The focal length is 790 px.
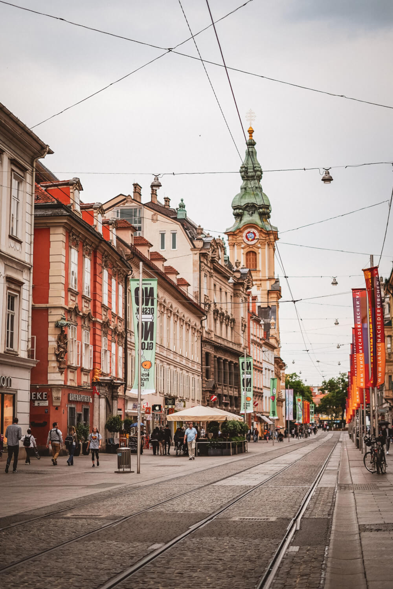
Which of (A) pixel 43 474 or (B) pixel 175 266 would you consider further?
(B) pixel 175 266

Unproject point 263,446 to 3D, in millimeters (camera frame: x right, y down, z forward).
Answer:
(5489, 12370, 64312)

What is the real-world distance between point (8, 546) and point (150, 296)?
20.4 meters

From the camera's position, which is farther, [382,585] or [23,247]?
[23,247]

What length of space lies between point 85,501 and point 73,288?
23.0m

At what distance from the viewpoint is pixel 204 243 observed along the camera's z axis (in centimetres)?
7838

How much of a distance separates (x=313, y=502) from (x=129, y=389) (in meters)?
33.5

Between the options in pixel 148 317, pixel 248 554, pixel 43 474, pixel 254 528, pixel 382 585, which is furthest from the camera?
pixel 148 317

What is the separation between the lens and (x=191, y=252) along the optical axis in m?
76.5

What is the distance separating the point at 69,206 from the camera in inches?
1508

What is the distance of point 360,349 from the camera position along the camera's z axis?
38219 mm

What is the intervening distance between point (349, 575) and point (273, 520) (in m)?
4.99

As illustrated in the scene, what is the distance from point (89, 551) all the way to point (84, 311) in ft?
99.7

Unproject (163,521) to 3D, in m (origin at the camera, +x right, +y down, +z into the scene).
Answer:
(-0.55, 3.79, 13.16)

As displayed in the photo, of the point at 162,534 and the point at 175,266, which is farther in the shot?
the point at 175,266

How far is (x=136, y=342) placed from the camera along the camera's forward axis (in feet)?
101

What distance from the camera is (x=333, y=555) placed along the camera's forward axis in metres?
9.71

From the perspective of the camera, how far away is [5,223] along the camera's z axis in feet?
96.5

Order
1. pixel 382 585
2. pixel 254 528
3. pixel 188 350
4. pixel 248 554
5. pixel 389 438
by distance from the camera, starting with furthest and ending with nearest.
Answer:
pixel 188 350, pixel 389 438, pixel 254 528, pixel 248 554, pixel 382 585

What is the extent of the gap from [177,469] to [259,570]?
20.5 meters

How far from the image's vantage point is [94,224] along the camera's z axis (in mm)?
43094

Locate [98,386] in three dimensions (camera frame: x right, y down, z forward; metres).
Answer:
(-5.14, 4.83, 41.53)

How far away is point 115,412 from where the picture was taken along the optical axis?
143 feet
